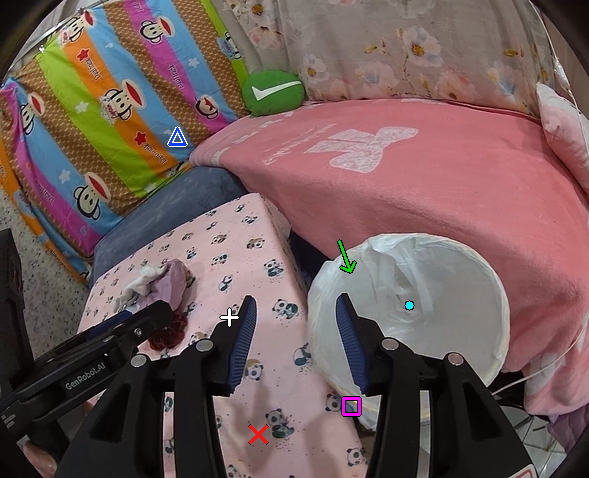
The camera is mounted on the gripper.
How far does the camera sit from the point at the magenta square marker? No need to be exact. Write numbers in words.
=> one hundred seventy-one millimetres
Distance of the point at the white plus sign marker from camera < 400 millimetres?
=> yes
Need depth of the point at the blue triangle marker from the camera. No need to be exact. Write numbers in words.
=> nine hundred eighteen millimetres
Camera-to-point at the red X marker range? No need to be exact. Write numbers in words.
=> one hundred eighty millimetres
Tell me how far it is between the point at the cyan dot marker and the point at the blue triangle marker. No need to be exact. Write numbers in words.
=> one thousand one hundred fifty-seven millimetres
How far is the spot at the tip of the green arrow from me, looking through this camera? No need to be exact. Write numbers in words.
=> three hundred five millimetres
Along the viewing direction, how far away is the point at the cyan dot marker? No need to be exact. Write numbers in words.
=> three hundred seventy-four millimetres
